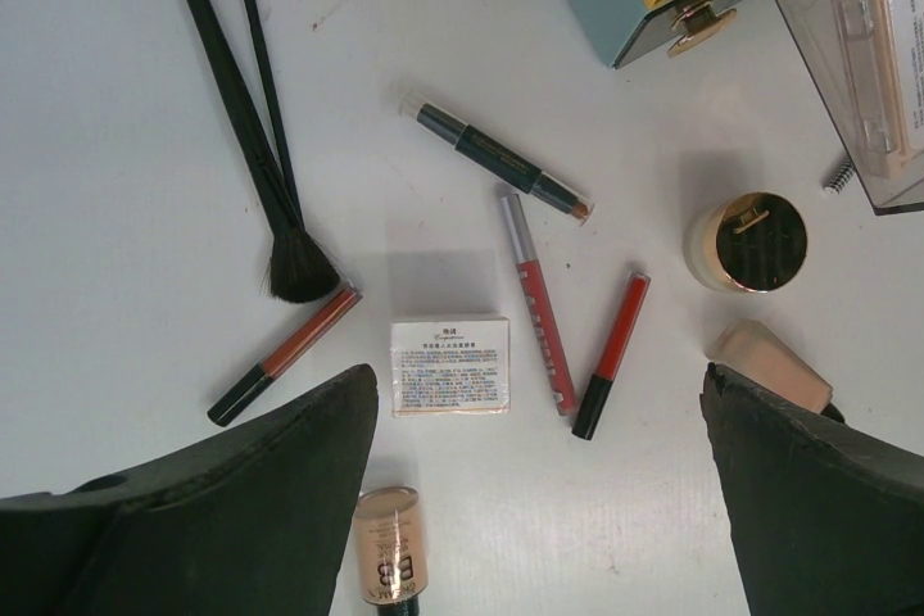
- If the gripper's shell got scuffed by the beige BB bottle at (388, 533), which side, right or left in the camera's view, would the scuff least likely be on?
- right
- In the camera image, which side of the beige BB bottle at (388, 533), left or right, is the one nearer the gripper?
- right
